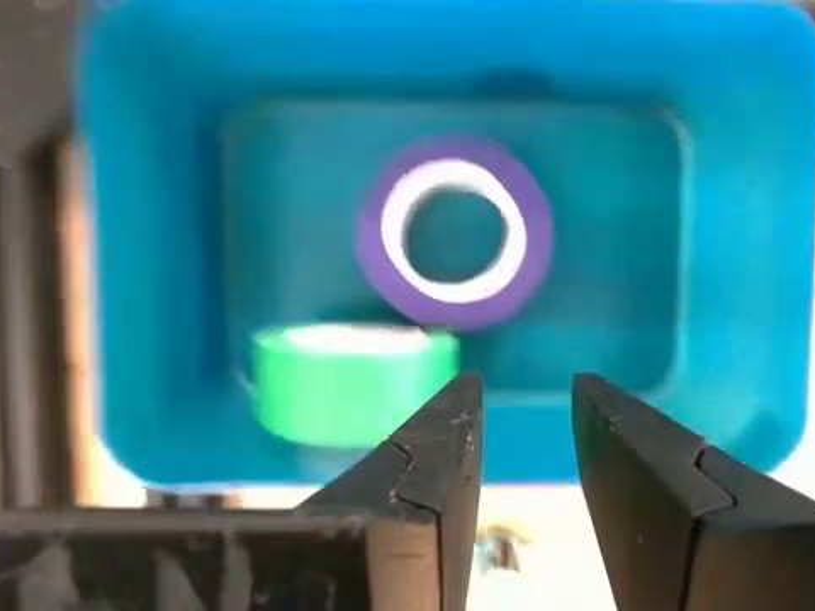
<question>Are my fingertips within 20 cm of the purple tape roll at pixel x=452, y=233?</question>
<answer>Yes.</answer>
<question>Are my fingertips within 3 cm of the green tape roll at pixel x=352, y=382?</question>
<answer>No.</answer>
